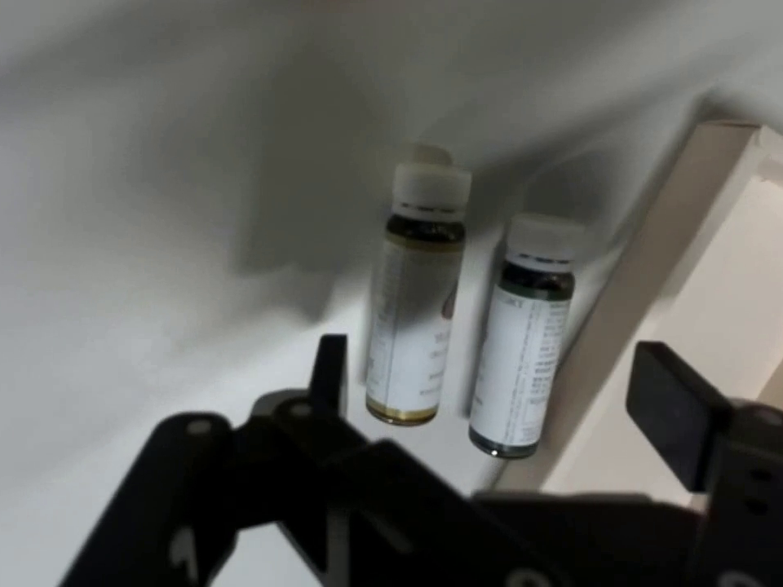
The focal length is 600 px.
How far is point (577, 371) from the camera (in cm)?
19.9
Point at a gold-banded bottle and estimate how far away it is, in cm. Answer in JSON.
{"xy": [415, 314], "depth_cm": 17.0}
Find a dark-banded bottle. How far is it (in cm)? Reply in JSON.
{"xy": [519, 359], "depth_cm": 18.1}
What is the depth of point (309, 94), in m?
0.167
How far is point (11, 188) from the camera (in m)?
0.160
